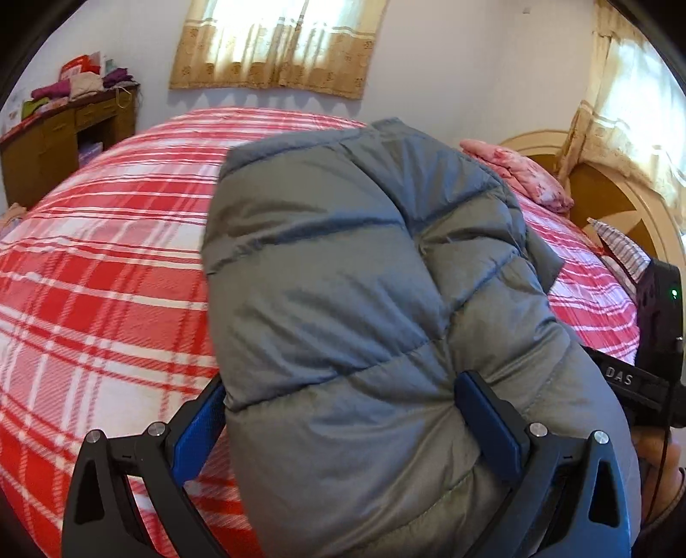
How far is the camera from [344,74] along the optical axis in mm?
1461

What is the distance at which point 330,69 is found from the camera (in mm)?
1416

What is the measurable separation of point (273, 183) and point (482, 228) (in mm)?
101

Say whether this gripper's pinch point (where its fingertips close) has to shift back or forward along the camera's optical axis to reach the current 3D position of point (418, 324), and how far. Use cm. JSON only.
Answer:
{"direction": "back", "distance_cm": 3.6}

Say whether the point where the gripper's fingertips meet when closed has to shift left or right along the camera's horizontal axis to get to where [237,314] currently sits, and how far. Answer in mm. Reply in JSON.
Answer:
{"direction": "left", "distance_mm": 37}

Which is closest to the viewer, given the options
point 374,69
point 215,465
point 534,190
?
point 215,465

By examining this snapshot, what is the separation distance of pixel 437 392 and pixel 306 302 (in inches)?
2.29

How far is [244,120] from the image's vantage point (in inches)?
25.66

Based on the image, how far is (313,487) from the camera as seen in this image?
6.4 centimetres

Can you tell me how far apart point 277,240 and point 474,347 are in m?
0.087

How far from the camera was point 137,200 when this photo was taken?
0.722ft

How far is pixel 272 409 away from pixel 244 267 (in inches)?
2.01

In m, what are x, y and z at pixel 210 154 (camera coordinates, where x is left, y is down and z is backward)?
(0.229, -0.238, -0.360)

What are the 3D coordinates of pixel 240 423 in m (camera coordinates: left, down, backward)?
(0.035, 0.044, -0.076)

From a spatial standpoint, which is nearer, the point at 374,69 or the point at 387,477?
the point at 387,477

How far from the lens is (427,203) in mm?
121

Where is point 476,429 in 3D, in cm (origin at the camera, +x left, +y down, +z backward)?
(-4.6, 4.7, -7.6)

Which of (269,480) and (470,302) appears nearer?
(269,480)

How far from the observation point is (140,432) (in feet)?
0.280

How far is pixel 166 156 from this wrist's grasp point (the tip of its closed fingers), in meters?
0.457

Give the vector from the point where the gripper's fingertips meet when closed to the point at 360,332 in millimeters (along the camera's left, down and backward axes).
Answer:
(-5, -23, 45)

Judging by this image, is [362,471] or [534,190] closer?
[362,471]

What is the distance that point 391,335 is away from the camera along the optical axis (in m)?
0.088

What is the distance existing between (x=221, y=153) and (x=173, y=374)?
15.92 inches

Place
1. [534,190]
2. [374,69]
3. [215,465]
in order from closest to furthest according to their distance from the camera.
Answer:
[215,465] → [534,190] → [374,69]

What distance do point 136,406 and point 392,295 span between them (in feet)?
0.443

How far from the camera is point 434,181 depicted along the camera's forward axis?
0.397 ft
